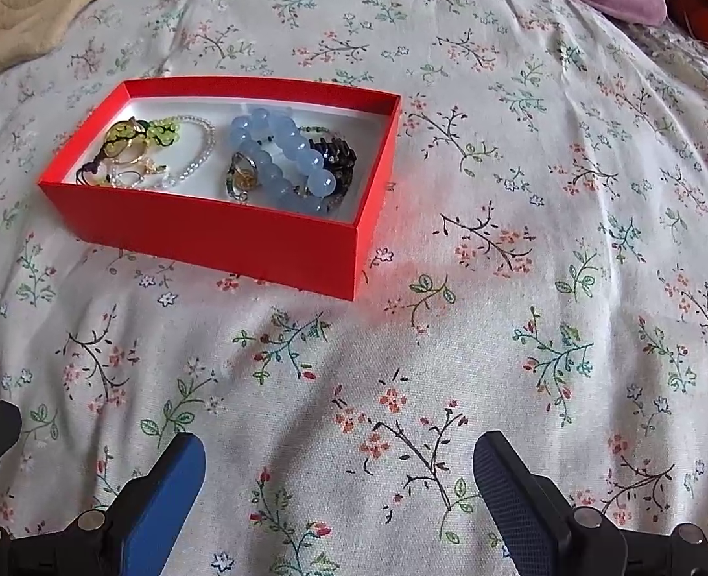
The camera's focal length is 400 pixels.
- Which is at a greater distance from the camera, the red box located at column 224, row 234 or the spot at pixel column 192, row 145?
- The spot at pixel column 192, row 145
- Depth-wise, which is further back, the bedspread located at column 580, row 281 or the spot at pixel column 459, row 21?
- The spot at pixel column 459, row 21
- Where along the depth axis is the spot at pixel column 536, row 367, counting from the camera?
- 0.17 m
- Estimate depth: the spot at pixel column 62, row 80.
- 0.31 m
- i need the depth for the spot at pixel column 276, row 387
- 0.17 m
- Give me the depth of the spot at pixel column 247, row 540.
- 0.14 m
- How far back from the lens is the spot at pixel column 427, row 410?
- 0.16 m
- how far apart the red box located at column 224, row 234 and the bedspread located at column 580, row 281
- 0.18 m
